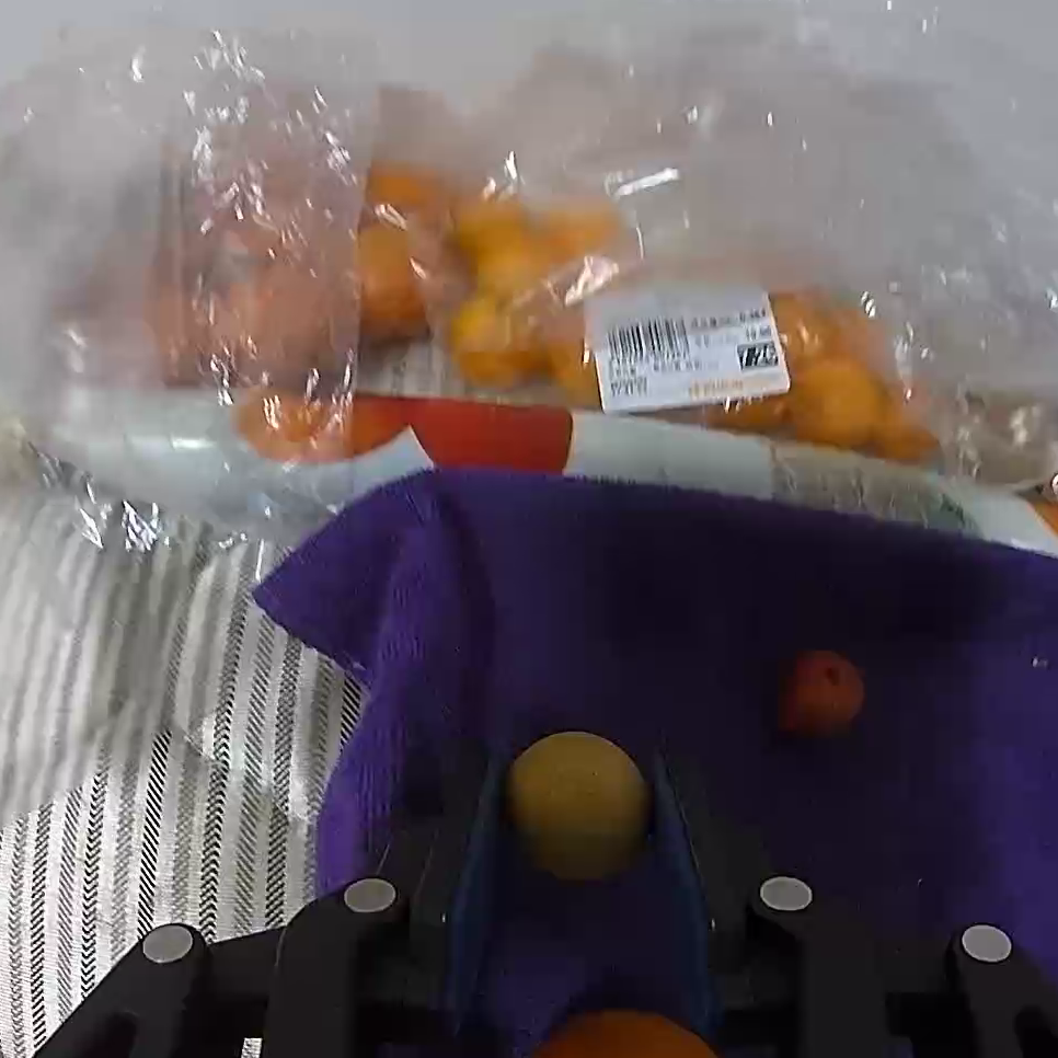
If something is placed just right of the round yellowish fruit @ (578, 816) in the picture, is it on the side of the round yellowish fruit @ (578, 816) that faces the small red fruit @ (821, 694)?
yes
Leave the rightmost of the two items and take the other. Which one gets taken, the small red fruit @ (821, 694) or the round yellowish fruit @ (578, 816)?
the round yellowish fruit
